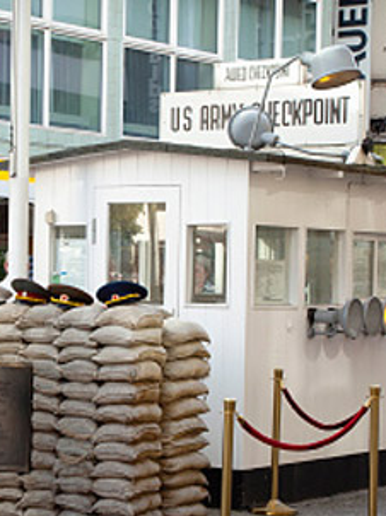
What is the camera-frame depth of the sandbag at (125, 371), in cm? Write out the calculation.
Opposite edges: (97, 373), (162, 370)
Physical size across the view ≈ 39.2 cm
Size in pixels = √((162 - 97)² + (373 - 370)²) = 65 px
Focal length ≈ 1410 px
Depth = focal length · physical size / size in pixels = 1410 · 39.2 / 65 = 850.3 cm
